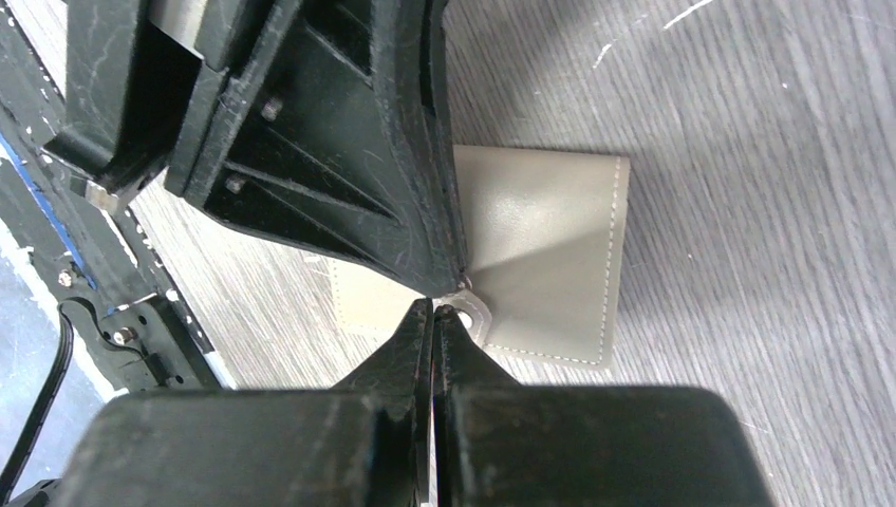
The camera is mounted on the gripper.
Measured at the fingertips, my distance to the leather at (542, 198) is 5.1 cm.
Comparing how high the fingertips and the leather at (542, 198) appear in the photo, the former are lower.
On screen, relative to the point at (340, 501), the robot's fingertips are higher.
